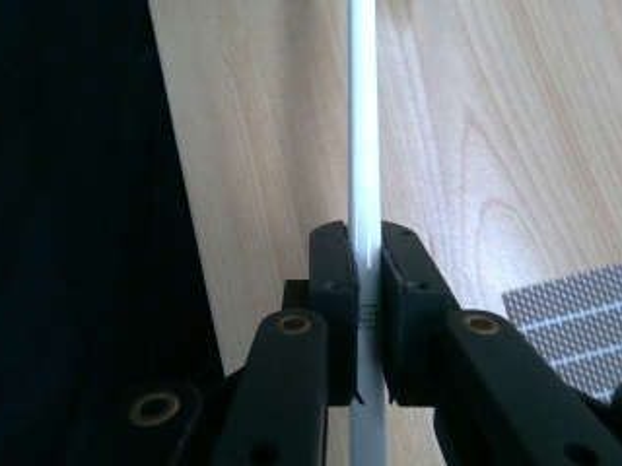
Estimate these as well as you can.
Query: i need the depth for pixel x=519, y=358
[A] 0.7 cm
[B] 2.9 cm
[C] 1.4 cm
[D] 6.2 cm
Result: D
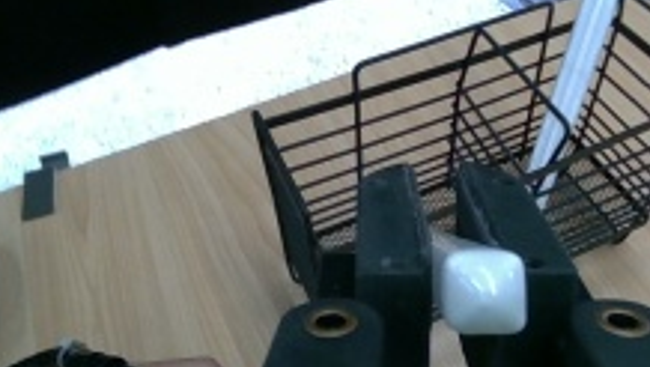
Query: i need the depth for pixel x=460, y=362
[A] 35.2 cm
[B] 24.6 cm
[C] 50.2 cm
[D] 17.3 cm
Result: A
